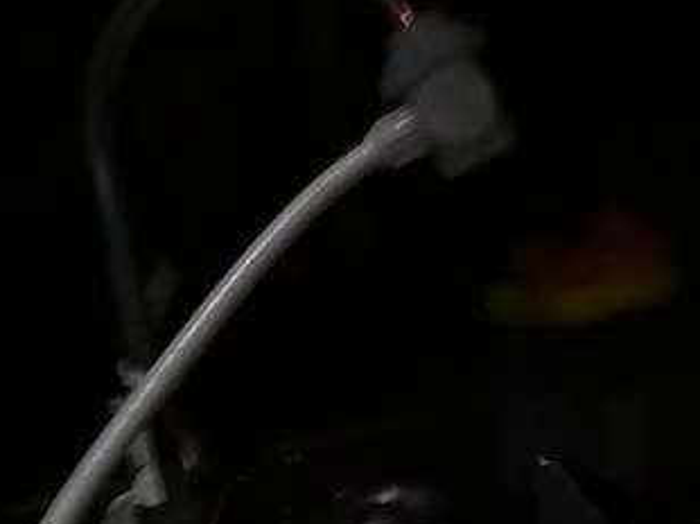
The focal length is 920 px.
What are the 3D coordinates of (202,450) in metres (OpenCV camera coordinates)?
(-0.073, 0.093, 0.438)

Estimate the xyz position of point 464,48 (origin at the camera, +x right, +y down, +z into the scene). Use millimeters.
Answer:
(43, -81, 357)

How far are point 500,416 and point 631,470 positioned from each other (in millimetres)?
74

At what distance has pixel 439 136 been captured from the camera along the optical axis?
342mm

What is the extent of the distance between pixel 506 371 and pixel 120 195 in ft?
0.713

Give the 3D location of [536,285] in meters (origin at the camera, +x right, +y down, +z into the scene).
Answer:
(0.094, 0.013, 0.462)

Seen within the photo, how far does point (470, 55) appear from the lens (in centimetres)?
35.5

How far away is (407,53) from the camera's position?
0.359 metres

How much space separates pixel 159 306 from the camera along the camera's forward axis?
0.441 metres

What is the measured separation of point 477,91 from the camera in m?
0.346

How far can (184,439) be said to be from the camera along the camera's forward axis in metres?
0.413

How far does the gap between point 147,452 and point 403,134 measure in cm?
18.4

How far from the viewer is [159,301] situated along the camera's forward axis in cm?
44.1

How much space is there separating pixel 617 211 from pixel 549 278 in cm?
6.8

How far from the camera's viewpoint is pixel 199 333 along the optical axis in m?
0.328

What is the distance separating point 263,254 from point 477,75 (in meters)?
0.105

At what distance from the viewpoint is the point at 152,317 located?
0.430 meters
